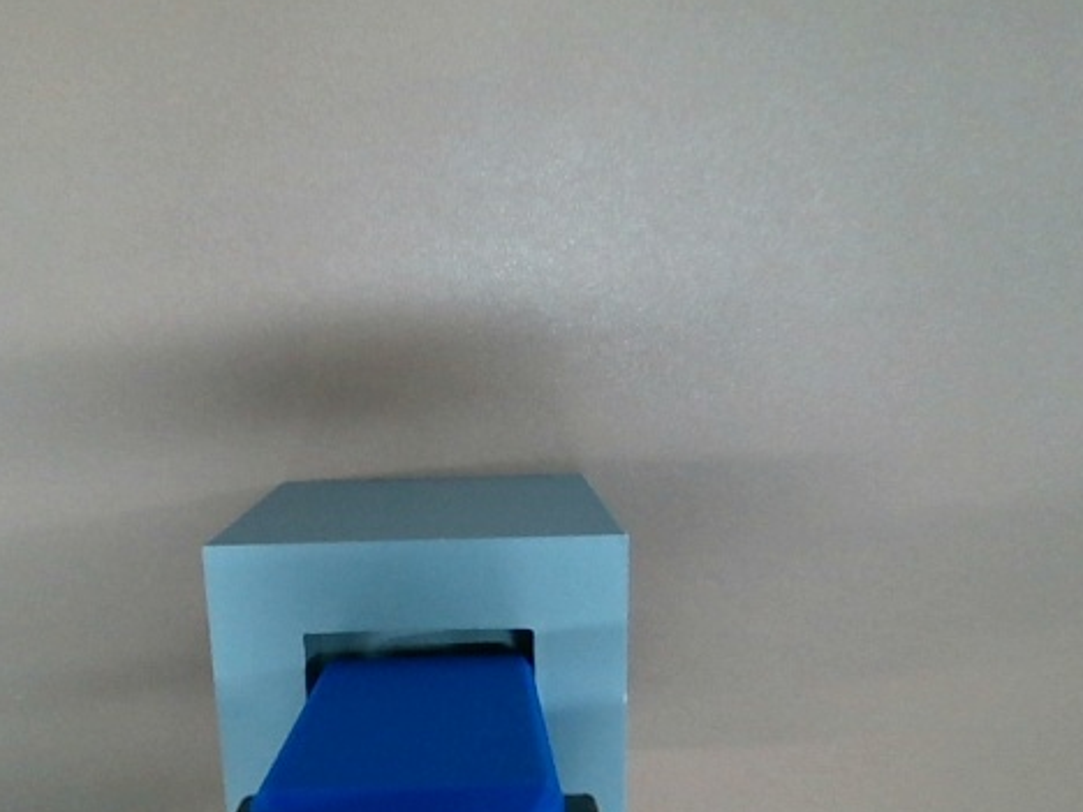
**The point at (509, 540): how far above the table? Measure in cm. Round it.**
about 8cm

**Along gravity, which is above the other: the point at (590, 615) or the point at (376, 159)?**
the point at (590, 615)

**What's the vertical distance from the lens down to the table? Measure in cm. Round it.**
about 27cm

